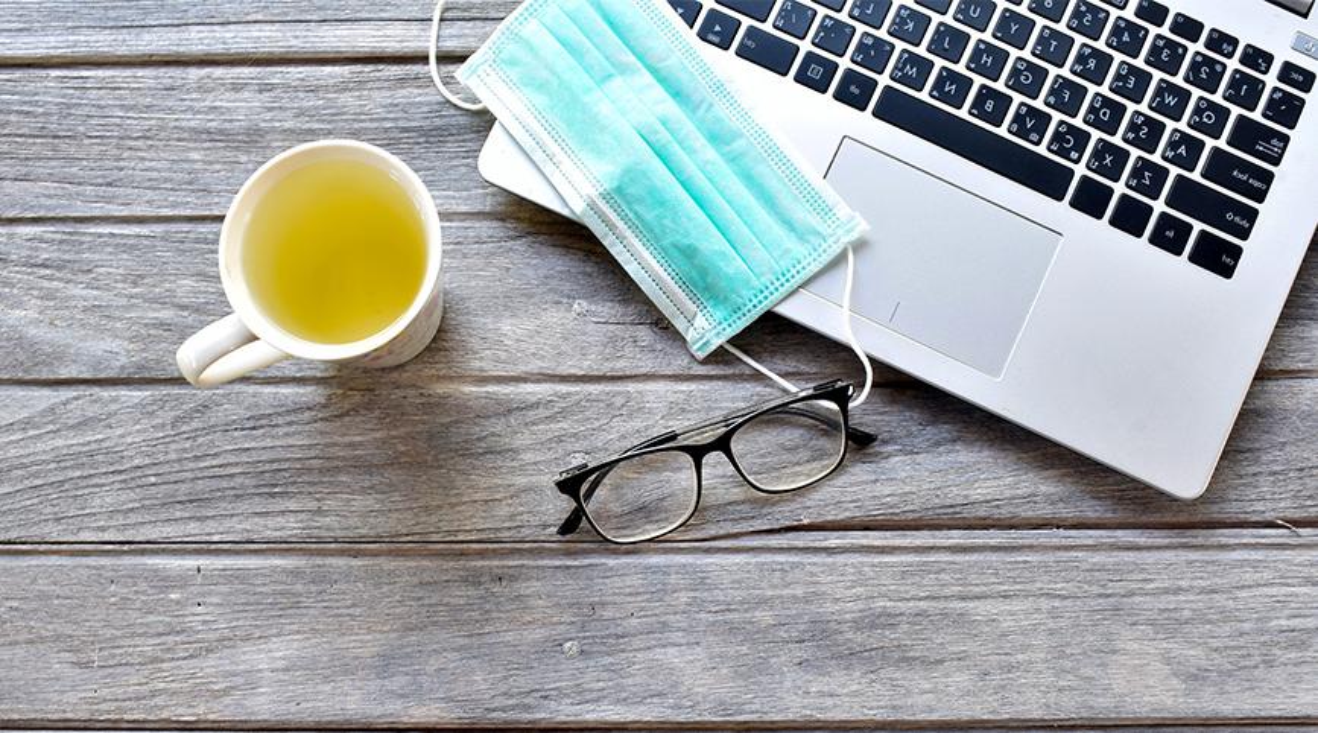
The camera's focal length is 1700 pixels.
Prompt: Checking: how far is the shift key at (x=1212, y=207) from my camera right now?
Response: 72.4 centimeters

Prompt: Quick one: depth of the space bar key at (x=975, y=143)?
Response: 73.2 centimeters

Prompt: How wide is the white ceramic mug at (x=278, y=344), for grasping purposes?
Response: 8.7 centimeters

Prompt: Work out how far the eyeglasses at (x=680, y=461) is from the white ceramic mug at (x=278, y=344).
Response: 19.2 centimeters

